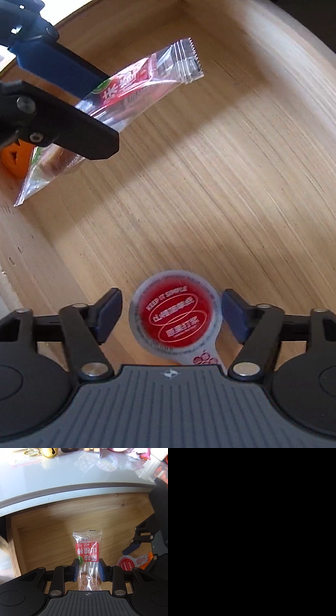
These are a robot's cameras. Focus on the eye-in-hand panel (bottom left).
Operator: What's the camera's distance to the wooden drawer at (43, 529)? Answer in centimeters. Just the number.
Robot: 23.1
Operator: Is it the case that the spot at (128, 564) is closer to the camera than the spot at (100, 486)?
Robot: No
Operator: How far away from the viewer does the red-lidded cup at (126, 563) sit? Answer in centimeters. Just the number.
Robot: 23.4
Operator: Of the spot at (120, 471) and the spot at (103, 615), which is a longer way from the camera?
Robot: spot at (120, 471)
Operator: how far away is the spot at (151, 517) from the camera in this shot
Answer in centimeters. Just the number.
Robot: 17.8
